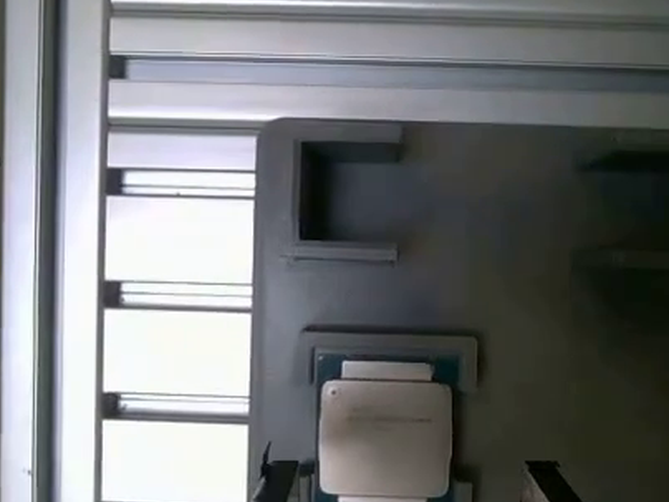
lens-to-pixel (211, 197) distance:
232 millimetres
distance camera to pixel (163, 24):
234 millimetres
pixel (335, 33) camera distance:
230 millimetres
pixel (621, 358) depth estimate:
217 millimetres
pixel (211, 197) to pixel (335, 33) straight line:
71 millimetres
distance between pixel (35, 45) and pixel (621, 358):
229 millimetres
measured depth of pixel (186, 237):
232 millimetres
